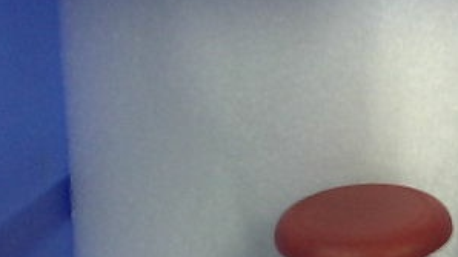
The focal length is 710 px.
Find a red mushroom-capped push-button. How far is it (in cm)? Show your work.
Location: (363, 233)
Edge pixels: (275, 234), (449, 234)
Size in the image = 449 - 275 = 174 px
Physical size ≈ 3.9 cm
Distance = focal length × physical size / size in the image = 710 × 3.9 / 174 = 15.9 cm
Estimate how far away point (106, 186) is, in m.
0.180
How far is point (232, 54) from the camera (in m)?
0.172
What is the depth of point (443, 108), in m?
0.174
